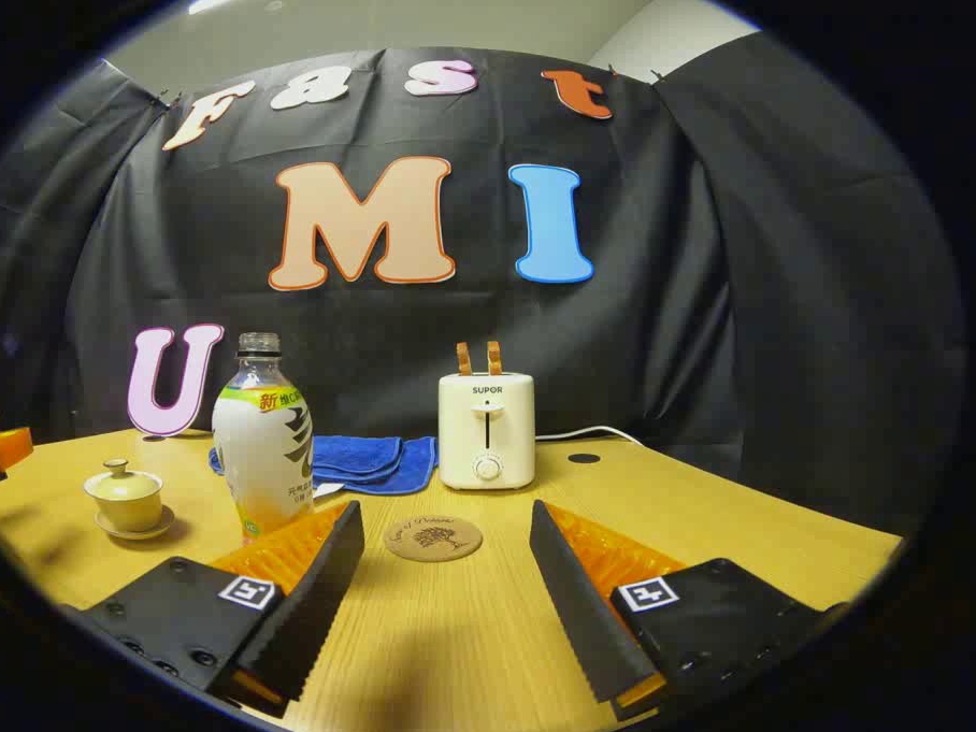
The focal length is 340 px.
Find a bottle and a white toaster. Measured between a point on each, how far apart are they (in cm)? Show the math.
Bottle: at (261, 439), depth ≈ 15.8 cm
White toaster: at (486, 429), depth ≈ 40.7 cm
Offset across the image ≈ 15.2 cm
Depth offset = 40.7 − 15.8 = 24.9 cm
Distance = √(offset across the image² + depth offset²) = √(15.2² + 24.9²) = 29.2 cm
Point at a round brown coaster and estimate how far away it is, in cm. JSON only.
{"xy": [433, 536], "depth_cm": 28.6}
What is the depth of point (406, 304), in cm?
62.3
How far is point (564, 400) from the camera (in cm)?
64.1
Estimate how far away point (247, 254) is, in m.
0.60
